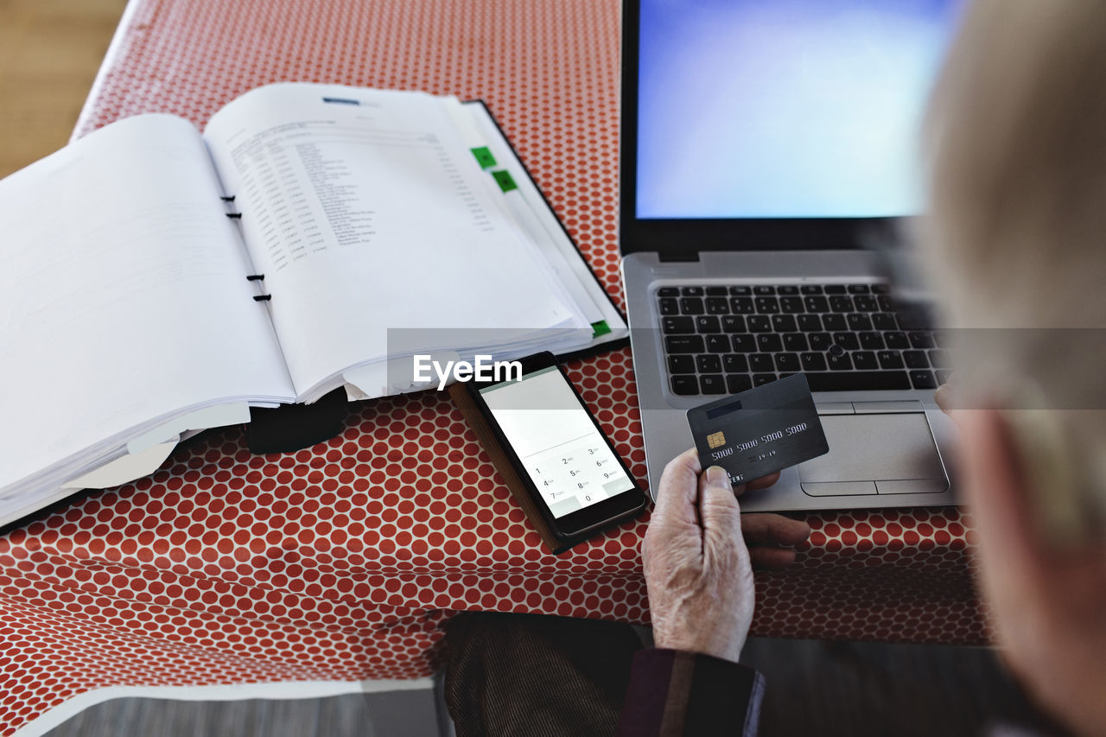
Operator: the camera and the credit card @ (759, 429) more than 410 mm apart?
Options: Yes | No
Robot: Yes
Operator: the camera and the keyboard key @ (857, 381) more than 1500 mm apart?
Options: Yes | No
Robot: No
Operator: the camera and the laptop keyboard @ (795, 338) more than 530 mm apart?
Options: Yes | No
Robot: Yes
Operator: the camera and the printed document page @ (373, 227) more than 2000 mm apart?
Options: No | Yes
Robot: No
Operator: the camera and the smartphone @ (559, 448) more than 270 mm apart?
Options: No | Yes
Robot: Yes
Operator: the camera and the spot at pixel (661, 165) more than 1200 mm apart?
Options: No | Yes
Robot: No
